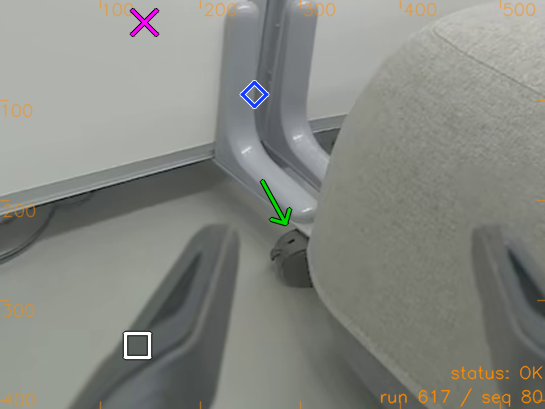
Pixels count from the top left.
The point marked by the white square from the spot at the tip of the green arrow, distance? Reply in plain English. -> Straight-line distance, the point marked by the white square to the spot at the tip of the green arrow: 0.653m.
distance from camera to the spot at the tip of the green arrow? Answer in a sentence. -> Measured from the camera, the spot at the tip of the green arrow is 0.738m away.
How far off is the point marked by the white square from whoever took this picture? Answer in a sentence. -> In camera coordinates, the point marked by the white square has a depth of 0.085m.
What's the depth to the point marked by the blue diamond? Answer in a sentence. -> The point marked by the blue diamond appears at a camera distance of 0.709m.
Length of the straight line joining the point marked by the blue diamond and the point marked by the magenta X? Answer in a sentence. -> The vector from the point marked by the blue diamond to the point marked by the magenta X has a length of 0.157m.
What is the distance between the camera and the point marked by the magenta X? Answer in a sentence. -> Measured from the camera, the point marked by the magenta X is 0.592m away.
